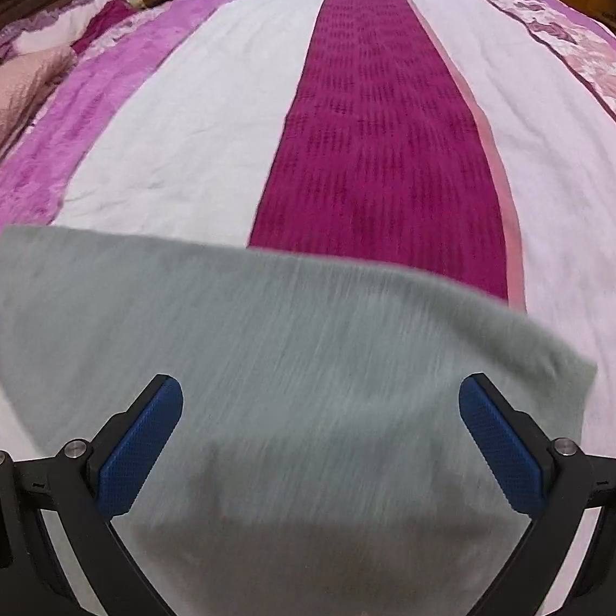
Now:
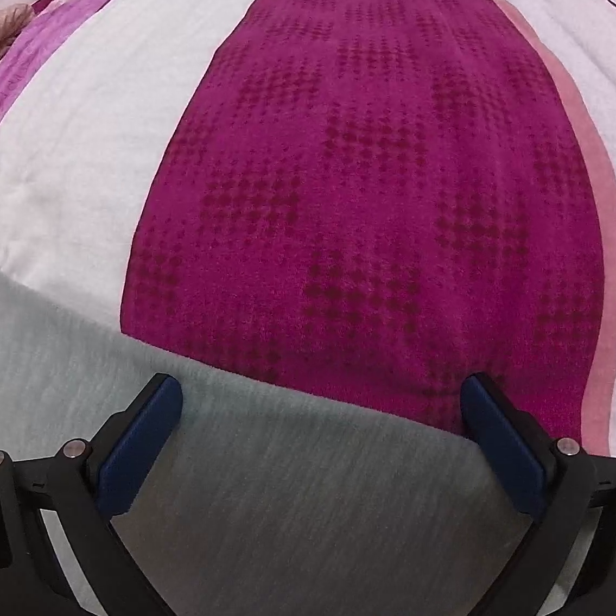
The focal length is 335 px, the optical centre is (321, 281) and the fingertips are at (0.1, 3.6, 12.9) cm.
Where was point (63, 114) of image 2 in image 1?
[172, 148]
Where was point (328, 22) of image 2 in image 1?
[349, 103]
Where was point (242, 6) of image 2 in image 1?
[292, 85]
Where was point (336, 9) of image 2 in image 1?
[354, 91]
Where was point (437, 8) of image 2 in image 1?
[413, 89]
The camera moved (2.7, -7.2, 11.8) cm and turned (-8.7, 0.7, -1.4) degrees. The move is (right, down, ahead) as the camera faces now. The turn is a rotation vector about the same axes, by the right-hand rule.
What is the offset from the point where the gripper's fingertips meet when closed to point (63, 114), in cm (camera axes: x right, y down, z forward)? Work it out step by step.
Same point in image 1: (172, 148)
Lens distortion: too large to triangulate
Estimated depth ≈ 16.0 cm
Right of the camera ≈ -18.0 cm
Down from the camera ≈ -11.7 cm
Offset = (right, down, depth) - fingertips = (-18.0, -11.7, 16.0) - (0.1, 3.6, 12.9) = (-18.1, -15.3, 3.1) cm
Would the fingertips close on that exact spot? no
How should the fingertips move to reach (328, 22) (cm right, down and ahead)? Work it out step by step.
Same point in image 1: (349, 103)
Lens distortion: too large to triangulate
Estimated depth ≈ 14.7 cm
Right of the camera ≈ 0.4 cm
Down from the camera ≈ -14.6 cm
Offset = (right, down, depth) - fingertips = (0.4, -14.6, 14.7) - (0.1, 3.6, 12.9) = (0.3, -18.2, 1.8) cm
Would the fingertips close on that exact spot? no
